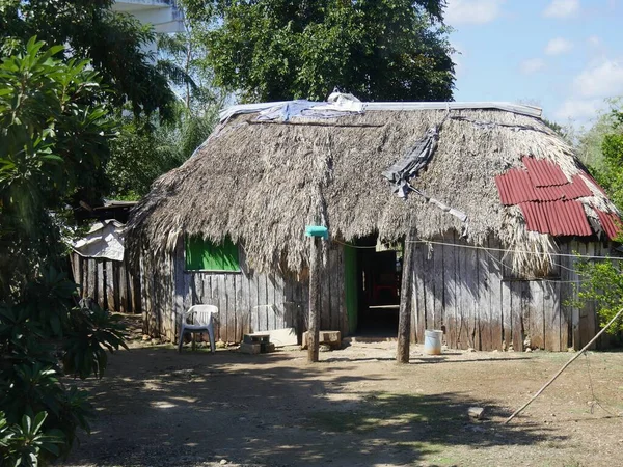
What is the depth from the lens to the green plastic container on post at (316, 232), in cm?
1172.7
